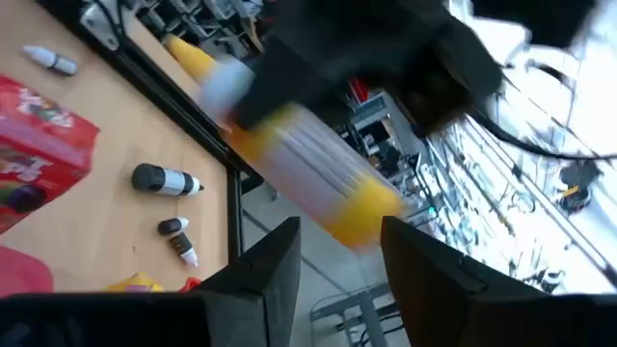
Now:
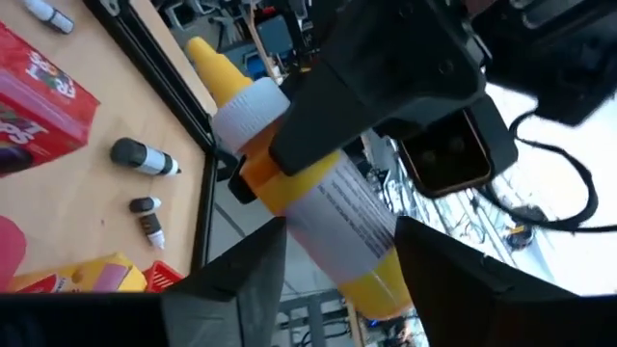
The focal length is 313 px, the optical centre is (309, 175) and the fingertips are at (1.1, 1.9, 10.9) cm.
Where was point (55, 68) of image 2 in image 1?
[49, 102]
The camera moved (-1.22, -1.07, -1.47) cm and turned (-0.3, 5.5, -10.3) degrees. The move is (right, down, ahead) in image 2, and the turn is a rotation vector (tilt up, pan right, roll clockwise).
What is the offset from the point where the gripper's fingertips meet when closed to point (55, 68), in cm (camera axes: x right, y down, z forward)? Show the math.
Same point in image 1: (49, 102)
Lens distortion: small
With the camera's turn undone = (49, 102) rotated by (0.3, -5.5, 10.3) degrees = (13, 41)
Shift in x = 13 - 55 = -42 px
Pixels from centre = 13 - 309 = -296 px
Depth = (focal length · move right - pixels from centre · move ahead) / shift = (313 · (-1.22) - (-296) · (-1.47)) / (-42) = (-381.86 - 435.12) / (-42) = -816.98 / (-42) = 19.5 cm
Right of the camera ≈ -16.1 cm
Down from the camera ≈ -6.7 cm
From the fingertips = (right, down, depth) - fingertips = (-16.1, -6.7, 19.5) - (1.1, 1.9, 10.9) = (-17.2, -8.6, 8.6) cm
Between the fingers? no
